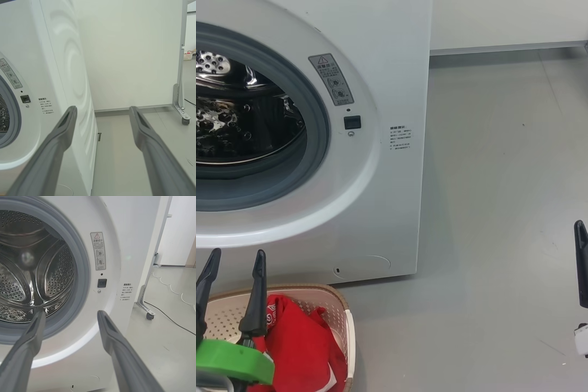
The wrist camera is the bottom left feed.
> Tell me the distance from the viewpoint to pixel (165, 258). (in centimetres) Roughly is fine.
307 cm.
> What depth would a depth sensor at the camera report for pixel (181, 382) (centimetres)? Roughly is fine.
69 cm.
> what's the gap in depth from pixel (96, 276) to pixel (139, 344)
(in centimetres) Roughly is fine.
56 cm.
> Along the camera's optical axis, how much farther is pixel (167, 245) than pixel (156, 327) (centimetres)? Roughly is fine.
184 cm.
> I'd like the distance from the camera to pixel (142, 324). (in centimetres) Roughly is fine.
108 cm.
